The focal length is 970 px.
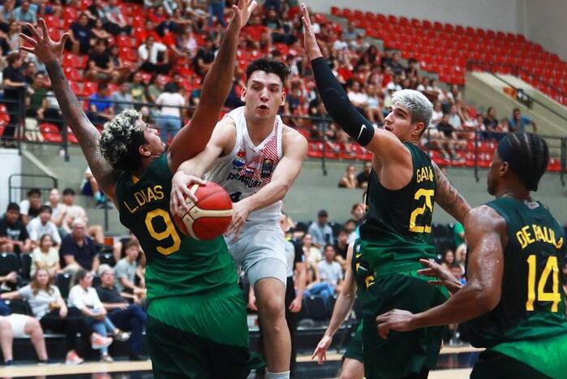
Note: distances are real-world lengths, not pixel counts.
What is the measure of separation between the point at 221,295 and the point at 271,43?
16.6 meters

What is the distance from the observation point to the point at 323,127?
18392 millimetres

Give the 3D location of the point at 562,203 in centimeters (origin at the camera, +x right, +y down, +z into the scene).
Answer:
(608, 30, 2121)

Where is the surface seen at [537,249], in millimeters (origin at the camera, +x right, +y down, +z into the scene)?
(1007, 238, 3862)

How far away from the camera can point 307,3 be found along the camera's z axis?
976 inches

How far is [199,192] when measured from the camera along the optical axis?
4165 millimetres

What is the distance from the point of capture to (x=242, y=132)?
568 cm

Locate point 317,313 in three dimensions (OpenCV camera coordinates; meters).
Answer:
(0.48, 1.75, 13.71)

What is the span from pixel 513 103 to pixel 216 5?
29.6 ft

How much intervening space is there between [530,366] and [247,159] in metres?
2.38

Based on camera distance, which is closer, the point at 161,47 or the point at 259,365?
the point at 259,365

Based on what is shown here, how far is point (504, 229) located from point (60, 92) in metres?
2.50

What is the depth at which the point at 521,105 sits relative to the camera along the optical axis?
2546 centimetres

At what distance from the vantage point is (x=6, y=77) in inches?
578

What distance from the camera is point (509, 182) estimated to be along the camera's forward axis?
158 inches

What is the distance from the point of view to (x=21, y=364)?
1117 centimetres

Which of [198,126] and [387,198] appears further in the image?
[387,198]

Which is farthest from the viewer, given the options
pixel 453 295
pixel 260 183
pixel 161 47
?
pixel 161 47

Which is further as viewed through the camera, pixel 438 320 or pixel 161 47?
pixel 161 47

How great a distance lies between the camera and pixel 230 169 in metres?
5.70

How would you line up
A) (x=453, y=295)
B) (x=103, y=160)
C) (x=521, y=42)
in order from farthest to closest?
(x=521, y=42), (x=103, y=160), (x=453, y=295)

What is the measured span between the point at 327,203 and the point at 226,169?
39.2 ft

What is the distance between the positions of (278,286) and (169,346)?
4.41ft
